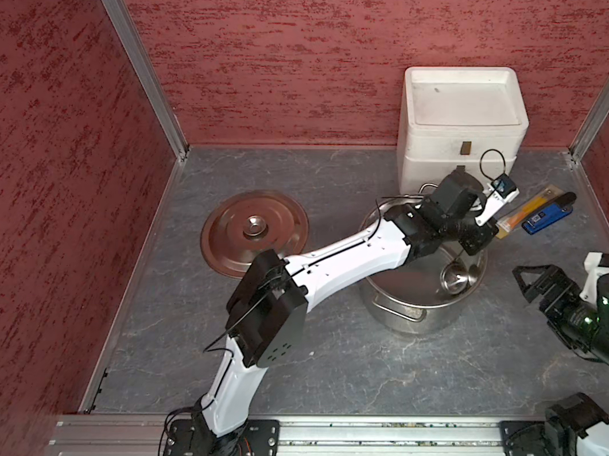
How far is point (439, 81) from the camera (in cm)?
104.7
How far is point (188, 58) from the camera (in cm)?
104.5
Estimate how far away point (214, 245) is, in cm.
102.3
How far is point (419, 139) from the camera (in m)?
0.95
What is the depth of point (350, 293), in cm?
94.3
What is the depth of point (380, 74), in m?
1.07
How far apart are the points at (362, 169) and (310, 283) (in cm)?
70.3
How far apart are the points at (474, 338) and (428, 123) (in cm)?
48.0
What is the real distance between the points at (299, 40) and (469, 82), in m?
0.43
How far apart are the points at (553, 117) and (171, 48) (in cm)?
104.2
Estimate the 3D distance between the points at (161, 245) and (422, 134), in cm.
69.6
